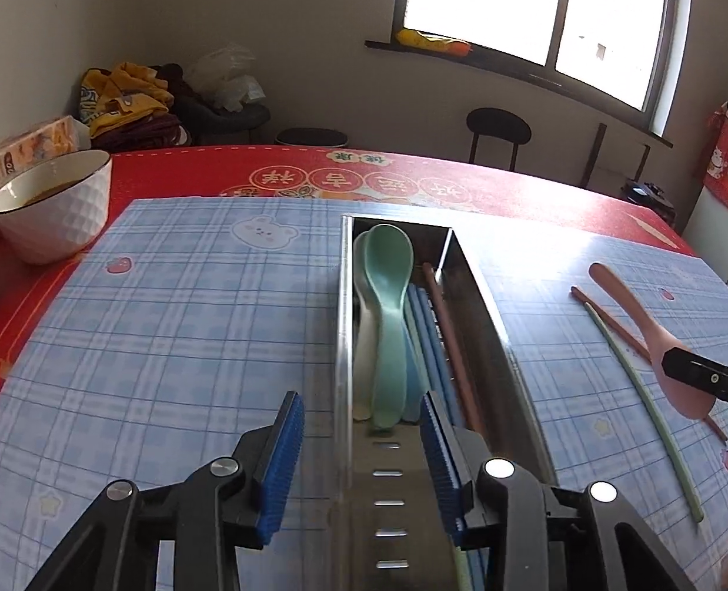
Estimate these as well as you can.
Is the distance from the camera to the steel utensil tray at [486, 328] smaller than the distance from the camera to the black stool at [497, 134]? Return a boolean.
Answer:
True
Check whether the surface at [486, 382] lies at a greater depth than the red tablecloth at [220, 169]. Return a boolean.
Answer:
False
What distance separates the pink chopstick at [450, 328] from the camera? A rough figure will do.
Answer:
0.25m
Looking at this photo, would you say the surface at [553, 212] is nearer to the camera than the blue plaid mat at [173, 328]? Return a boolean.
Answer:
False
